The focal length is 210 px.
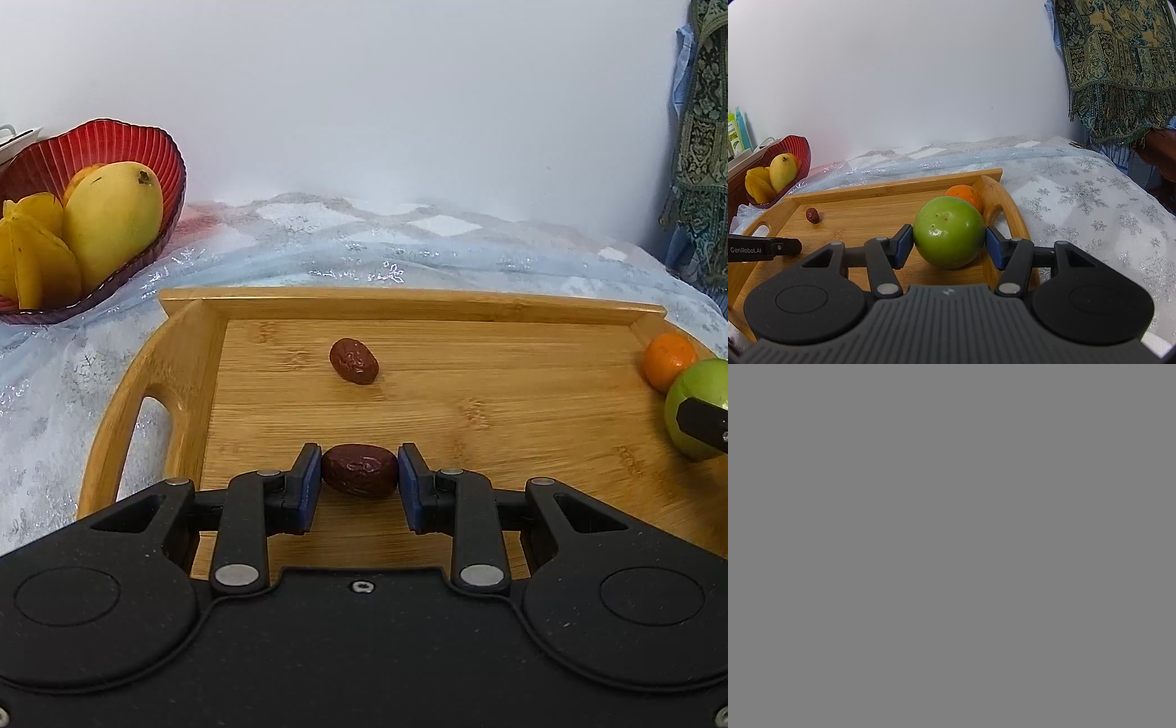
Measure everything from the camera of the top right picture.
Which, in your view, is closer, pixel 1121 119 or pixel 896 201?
pixel 896 201

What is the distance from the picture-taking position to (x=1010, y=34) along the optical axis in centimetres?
44.0

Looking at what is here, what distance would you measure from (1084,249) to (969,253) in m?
0.12

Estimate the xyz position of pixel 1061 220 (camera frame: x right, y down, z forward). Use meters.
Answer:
(0.124, 0.046, 0.206)

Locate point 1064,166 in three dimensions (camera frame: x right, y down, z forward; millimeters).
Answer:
(195, -21, 318)

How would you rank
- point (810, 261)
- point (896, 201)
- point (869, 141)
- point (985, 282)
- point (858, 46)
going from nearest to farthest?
point (810, 261) < point (985, 282) < point (896, 201) < point (858, 46) < point (869, 141)

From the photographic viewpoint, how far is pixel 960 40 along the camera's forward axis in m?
0.45

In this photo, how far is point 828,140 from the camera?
1.904ft

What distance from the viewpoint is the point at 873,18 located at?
412 mm

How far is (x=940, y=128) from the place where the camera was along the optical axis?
57.0 centimetres

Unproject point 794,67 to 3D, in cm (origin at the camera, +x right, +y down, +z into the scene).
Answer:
(-49.8, -35.6, 45.4)

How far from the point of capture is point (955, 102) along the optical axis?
0.54 metres

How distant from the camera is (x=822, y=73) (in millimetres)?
478

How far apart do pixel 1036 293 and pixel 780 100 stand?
81.2 centimetres

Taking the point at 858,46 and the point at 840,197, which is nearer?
the point at 840,197

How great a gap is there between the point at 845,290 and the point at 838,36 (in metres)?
0.65

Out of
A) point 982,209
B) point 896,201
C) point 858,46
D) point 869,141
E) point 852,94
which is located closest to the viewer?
point 982,209

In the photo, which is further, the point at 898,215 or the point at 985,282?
the point at 898,215

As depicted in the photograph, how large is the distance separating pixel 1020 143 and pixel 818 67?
2.008 feet

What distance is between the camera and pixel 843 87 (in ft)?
1.66

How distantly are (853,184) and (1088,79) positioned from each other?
560 millimetres

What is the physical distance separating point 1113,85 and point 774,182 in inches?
31.38

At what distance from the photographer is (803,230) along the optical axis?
0.23 metres
